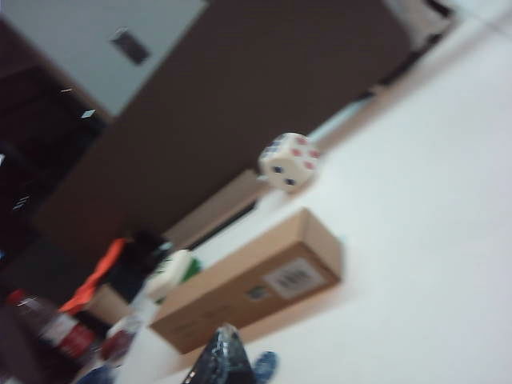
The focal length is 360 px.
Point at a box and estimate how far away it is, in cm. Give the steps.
Location: (247, 289)
Edges: (227, 256), (265, 317)
Size in pixels = √((265 − 227)² + (317 − 256)²) = 72 px
Actual size ≈ 9.0 cm
Depth = focal length × actual size ÷ size in pixels = 360 × 9.0 ÷ 72 = 45.0 cm
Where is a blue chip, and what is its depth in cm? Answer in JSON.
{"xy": [265, 366], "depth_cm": 37.7}
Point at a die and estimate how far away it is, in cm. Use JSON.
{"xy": [288, 162], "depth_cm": 63.3}
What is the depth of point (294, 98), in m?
0.73
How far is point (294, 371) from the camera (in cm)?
34.3
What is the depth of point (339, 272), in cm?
39.3
